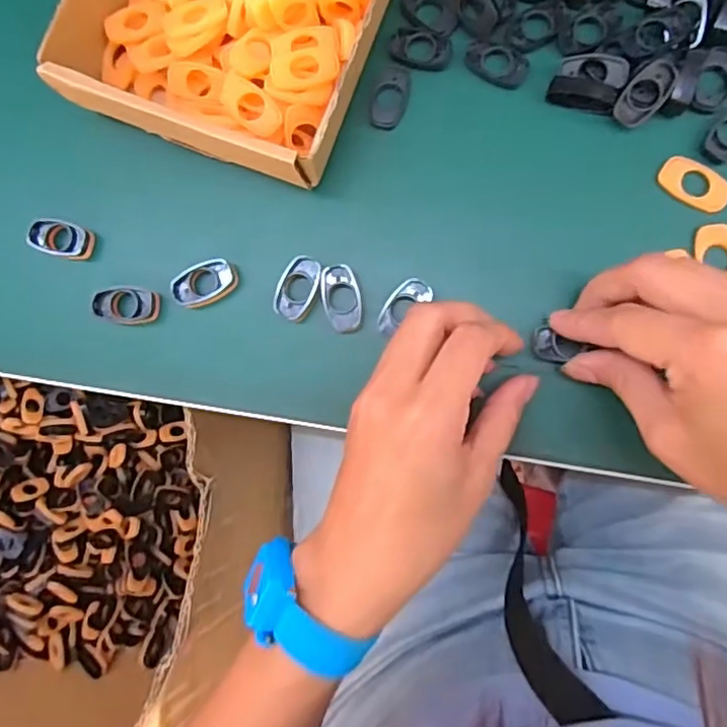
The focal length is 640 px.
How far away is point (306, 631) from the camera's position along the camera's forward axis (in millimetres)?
280

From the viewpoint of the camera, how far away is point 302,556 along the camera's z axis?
0.958 feet

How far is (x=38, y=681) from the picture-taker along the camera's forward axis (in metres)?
0.633

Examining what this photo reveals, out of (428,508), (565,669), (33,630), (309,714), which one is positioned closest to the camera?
(428,508)

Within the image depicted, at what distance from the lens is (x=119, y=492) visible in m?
0.617

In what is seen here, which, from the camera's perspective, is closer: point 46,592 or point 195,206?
point 195,206

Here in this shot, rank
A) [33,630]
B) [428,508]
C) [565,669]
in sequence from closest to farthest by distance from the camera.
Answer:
[428,508]
[565,669]
[33,630]

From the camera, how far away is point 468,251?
13.15 inches

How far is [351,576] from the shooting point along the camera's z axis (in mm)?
272

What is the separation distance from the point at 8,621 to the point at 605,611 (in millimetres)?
528

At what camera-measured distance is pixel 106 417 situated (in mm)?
597

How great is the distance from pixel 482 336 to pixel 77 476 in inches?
19.00

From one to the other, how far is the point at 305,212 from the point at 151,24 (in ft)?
0.412

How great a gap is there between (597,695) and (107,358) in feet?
0.986

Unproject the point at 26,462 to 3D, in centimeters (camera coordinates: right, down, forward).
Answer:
(-32.4, 9.2, 61.8)

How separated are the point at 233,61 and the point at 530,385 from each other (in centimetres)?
20.9

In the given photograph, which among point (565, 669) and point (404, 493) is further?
point (565, 669)

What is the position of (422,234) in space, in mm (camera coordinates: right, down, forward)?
(31, -69, 333)

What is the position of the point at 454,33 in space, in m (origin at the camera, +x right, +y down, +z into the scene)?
(0.047, -0.169, 0.310)

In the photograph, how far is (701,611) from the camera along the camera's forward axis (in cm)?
42.4

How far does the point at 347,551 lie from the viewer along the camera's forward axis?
0.899 feet

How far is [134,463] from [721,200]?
527 mm

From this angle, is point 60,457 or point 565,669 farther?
point 60,457
